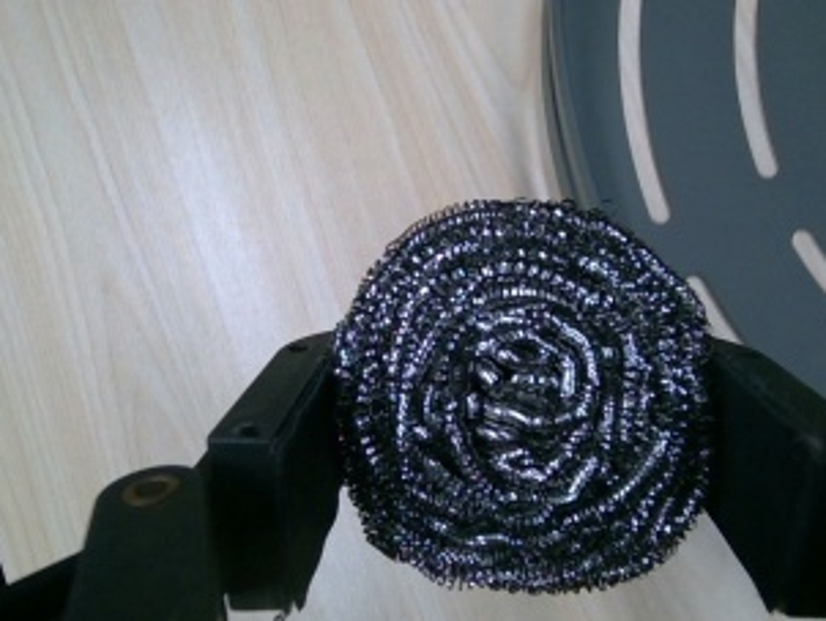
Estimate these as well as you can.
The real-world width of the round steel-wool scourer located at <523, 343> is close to 49 mm.
